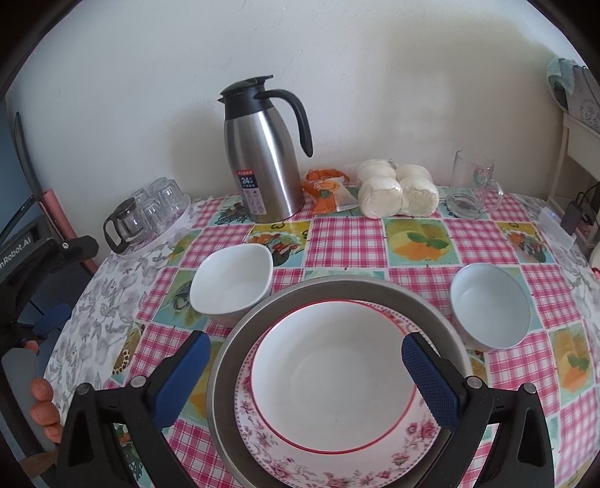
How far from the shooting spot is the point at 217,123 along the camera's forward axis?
461 mm

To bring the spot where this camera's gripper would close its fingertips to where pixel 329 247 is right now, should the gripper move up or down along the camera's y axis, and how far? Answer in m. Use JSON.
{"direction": "up", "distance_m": 0.063}

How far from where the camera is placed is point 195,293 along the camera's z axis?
0.868 feet

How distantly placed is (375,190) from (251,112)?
24.1 cm

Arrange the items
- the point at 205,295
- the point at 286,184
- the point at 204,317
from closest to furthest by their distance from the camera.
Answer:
the point at 205,295 → the point at 204,317 → the point at 286,184

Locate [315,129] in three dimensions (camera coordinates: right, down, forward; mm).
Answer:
(25, -303, 452)

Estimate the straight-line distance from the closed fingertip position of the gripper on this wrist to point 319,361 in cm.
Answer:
9.7

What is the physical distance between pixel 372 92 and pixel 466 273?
400 mm

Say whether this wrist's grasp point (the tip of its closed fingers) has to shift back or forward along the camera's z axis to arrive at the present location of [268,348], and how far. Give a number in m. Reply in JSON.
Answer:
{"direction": "forward", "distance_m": 0.037}

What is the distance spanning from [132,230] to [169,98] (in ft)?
1.208

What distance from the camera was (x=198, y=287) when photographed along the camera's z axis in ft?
0.903

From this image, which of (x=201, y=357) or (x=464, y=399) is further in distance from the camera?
(x=201, y=357)

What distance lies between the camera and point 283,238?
1.306ft

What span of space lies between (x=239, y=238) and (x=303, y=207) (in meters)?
0.146

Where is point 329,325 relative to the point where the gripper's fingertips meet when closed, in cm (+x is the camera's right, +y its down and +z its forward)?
(2.0, 1.5, 6.1)

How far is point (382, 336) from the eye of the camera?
16.8 cm

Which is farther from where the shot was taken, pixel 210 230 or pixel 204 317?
pixel 210 230

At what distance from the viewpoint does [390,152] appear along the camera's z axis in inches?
18.08

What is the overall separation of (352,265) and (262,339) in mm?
202

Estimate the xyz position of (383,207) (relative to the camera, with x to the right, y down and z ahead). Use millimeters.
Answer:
(136, -98, 369)

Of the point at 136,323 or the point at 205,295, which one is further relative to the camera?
the point at 136,323

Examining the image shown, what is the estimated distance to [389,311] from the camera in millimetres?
203

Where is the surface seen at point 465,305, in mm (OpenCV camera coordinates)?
(187, 47, 216)

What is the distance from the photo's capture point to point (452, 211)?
0.377 metres

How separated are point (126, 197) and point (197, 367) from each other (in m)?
0.890

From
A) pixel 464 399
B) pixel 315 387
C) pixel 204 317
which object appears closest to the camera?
pixel 464 399

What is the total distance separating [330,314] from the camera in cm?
18.2
